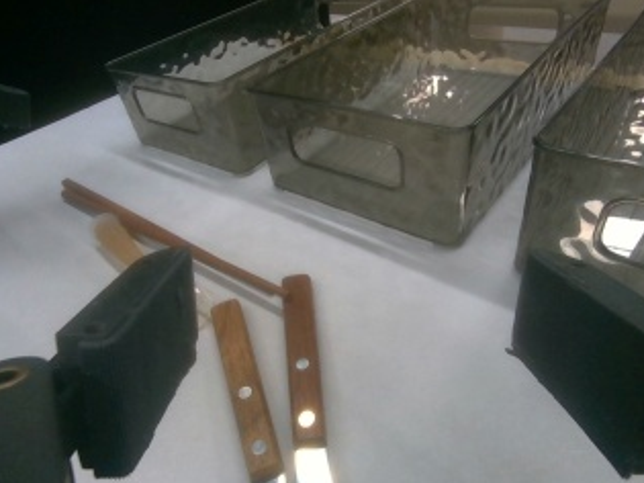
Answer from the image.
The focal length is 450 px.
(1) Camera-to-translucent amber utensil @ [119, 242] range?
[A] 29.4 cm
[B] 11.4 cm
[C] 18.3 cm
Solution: A
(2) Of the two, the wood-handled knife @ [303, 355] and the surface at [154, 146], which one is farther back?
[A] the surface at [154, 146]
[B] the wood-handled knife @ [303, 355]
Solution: A
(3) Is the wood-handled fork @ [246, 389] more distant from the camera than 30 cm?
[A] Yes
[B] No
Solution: B
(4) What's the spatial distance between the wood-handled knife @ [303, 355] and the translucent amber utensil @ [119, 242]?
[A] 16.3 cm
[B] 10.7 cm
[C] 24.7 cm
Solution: A
